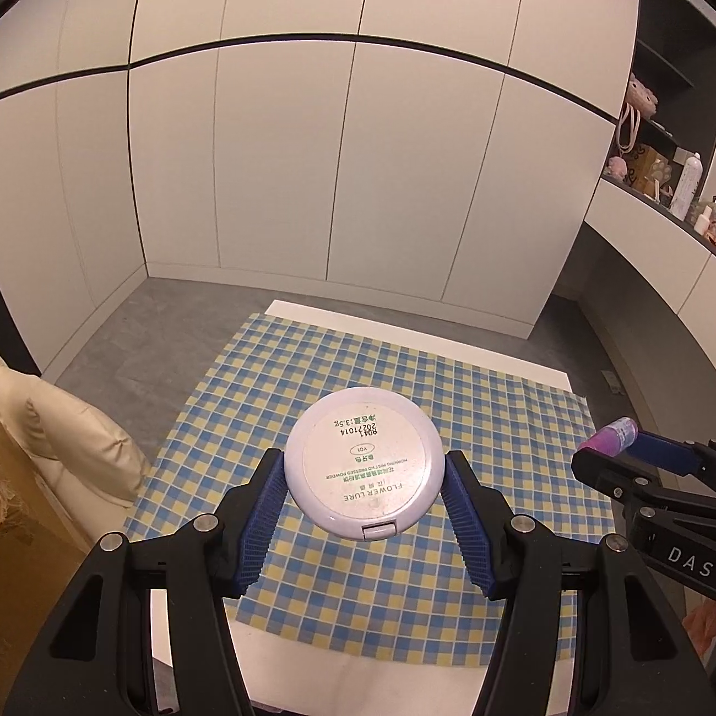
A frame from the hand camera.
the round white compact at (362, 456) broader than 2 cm yes
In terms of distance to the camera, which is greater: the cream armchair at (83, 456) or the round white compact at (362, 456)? cream armchair
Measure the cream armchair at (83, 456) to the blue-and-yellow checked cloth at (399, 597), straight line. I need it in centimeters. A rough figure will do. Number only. 37
